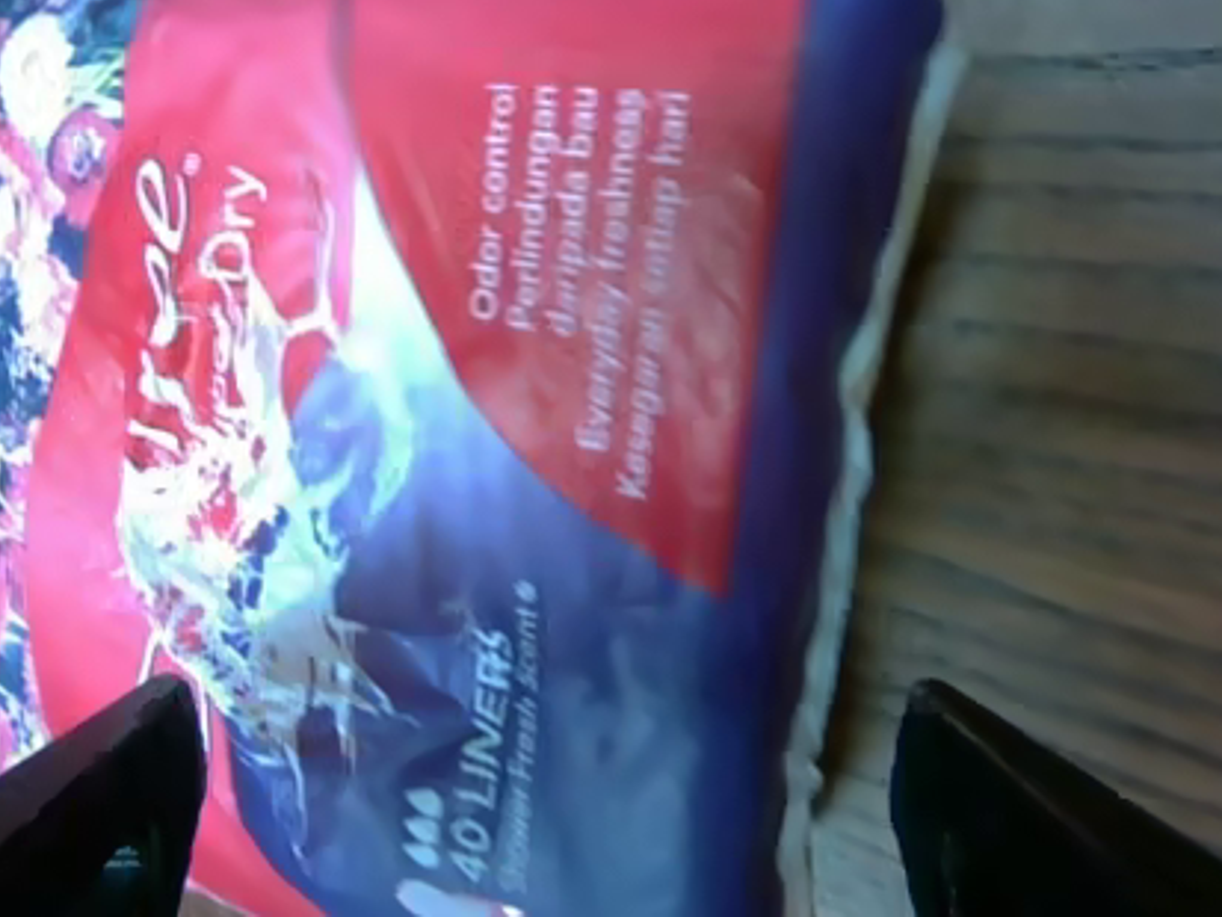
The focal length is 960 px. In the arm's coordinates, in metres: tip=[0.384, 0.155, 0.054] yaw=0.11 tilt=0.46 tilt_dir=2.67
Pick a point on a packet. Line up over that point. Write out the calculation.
Packet: at (436, 208)
Spot straight below the gripper: (551, 718)
Error right in the image ~ -0.013 m
Error up in the image ~ 0.051 m
Image right, in the arm's axes = (cos(yaw), sin(yaw)) = (cos(0.11), sin(0.11)) = (0.994, 0.110)
Image up, in the arm's axes = (-sin(yaw), cos(yaw)) = (-0.110, 0.994)
Move = error right * image right + error up * image up = -0.013 * (0.994, 0.110) + 0.051 * (-0.110, 0.994) = (-0.019, 0.049) m
Goal = tip + move = (0.384, 0.155) + (-0.019, 0.049) = (0.365, 0.204) m
Length of the move = sqrt((-0.019)**2 + 0.049**2) = 0.053 m
Already lined up (within 0.02 m)? 0.053 >= 0.02, so no
